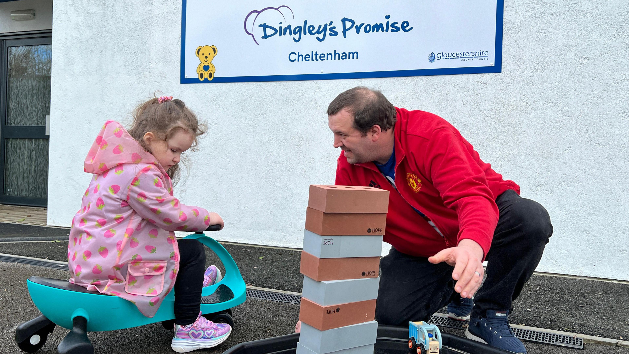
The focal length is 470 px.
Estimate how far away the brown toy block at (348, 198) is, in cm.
144.4
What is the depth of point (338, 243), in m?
1.459
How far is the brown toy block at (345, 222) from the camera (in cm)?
145.3
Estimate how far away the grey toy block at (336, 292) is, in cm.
146.5
